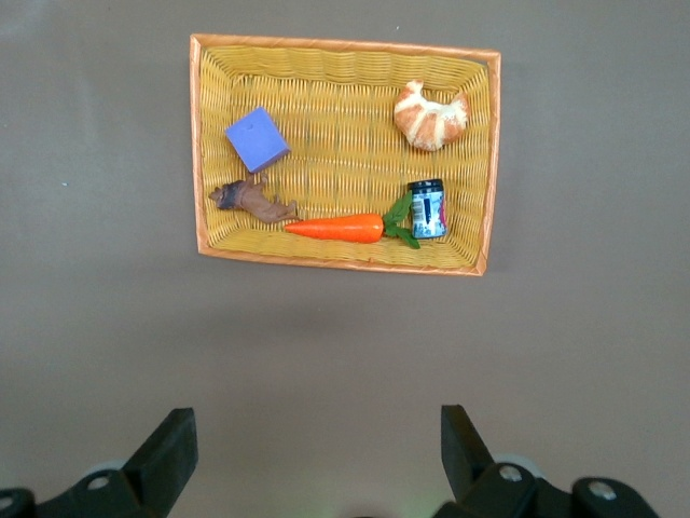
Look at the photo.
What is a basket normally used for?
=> Holding or carrying things.
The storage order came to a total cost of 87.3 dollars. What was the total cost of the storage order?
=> The storage order cost 87.3 dollars in total.
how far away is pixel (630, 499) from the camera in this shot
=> Around 92 millimeters
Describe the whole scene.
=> A rectangular woven basket sits on a plain grey surface, holding a block, a croissant, a carrot with green leaves, a small container with a dark lid and a brown animal figurine. Two black gripper fingers reach in from the bottom of the view.
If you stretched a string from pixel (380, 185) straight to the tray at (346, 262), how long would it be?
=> Around 129 millimeters
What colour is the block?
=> The block is blue.
